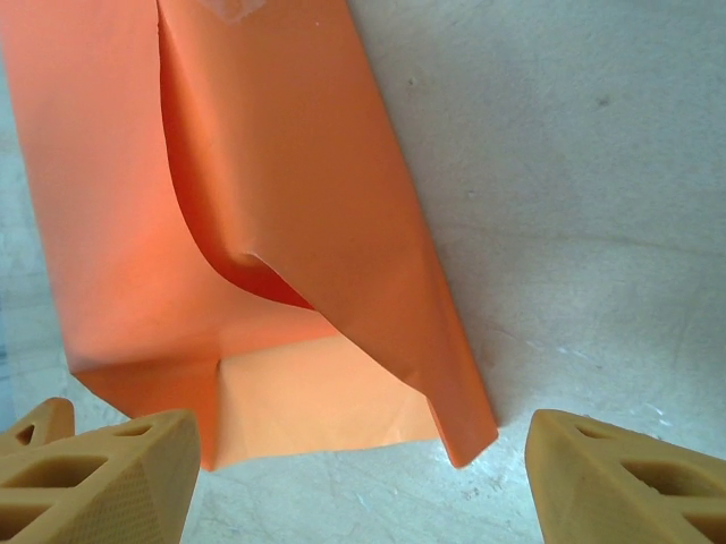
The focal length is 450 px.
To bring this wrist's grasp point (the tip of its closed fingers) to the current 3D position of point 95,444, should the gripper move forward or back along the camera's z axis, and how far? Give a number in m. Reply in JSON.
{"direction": "back", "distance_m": 0.019}

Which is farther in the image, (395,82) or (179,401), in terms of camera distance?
(179,401)

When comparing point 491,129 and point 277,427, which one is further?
point 277,427

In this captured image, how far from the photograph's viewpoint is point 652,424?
11.2 cm

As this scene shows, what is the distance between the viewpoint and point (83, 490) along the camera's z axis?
0.062 metres

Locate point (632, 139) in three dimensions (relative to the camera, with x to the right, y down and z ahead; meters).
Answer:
(0.067, -0.032, 0.109)

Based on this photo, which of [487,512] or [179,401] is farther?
[179,401]

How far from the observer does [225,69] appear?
114 millimetres

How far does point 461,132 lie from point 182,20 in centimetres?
8.4

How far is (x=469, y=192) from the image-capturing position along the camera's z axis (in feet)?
0.455

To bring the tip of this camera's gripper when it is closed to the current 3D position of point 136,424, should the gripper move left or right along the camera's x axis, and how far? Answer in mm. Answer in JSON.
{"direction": "left", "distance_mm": 43}

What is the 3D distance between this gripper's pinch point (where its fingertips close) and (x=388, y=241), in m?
0.056

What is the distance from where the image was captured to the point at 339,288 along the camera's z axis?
0.117m

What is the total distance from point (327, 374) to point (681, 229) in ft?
0.430

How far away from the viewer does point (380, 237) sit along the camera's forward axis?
129 millimetres

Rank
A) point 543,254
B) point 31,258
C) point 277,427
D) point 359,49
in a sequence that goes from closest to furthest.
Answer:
point 543,254 → point 359,49 → point 277,427 → point 31,258

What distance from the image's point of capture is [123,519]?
68mm

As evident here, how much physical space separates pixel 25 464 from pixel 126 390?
14.2 centimetres

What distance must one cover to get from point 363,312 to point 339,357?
0.065m

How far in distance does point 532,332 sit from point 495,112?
6.5 cm

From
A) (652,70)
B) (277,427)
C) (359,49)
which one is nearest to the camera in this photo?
(652,70)

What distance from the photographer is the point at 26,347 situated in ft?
1.668

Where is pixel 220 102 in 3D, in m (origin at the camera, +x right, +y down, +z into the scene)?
(-0.035, -0.042, 0.113)

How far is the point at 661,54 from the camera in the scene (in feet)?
0.340

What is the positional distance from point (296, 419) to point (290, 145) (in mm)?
131

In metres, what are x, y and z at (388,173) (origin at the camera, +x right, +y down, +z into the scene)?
(0.009, -0.030, 0.139)

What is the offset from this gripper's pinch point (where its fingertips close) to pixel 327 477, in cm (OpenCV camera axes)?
(-1.5, 5.7, 10.0)
